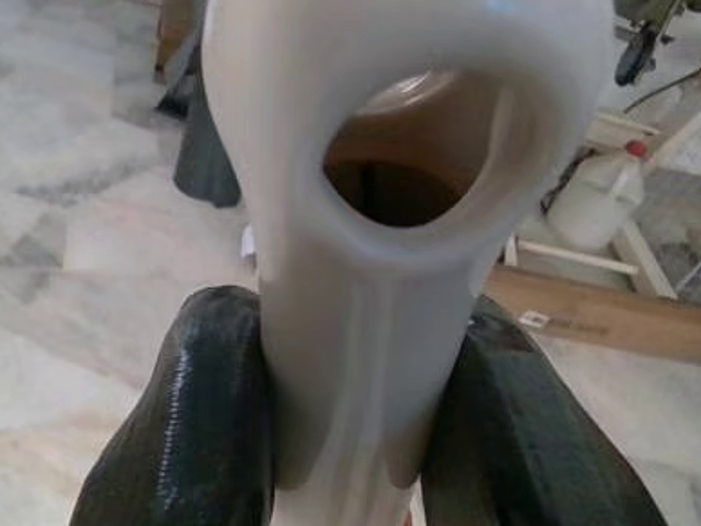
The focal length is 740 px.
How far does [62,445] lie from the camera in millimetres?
913

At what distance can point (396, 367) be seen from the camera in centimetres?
7.2

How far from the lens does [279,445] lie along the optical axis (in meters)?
0.085

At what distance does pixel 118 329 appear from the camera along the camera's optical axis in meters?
1.075

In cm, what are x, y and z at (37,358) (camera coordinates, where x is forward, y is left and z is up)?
(99.1, 43.6, -13.4)

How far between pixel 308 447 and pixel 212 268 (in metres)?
1.181

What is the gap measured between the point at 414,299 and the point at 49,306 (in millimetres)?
1096

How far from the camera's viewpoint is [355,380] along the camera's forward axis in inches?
2.87

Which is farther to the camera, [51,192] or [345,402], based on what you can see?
[51,192]

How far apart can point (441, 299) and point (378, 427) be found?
0.74 inches

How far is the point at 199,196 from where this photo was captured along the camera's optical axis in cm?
135.2

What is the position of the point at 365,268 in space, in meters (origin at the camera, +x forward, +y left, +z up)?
(0.063, -0.001, -0.001)

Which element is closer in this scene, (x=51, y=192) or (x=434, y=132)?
(x=434, y=132)

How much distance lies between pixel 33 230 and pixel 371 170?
1.206 m

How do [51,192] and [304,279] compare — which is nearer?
[304,279]

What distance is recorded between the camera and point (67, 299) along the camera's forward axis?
108.3 centimetres

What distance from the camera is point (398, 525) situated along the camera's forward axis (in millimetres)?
102

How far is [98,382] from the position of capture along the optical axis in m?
0.997

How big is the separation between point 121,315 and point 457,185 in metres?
1.092

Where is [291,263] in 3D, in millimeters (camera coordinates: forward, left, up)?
(65, 5, 0)
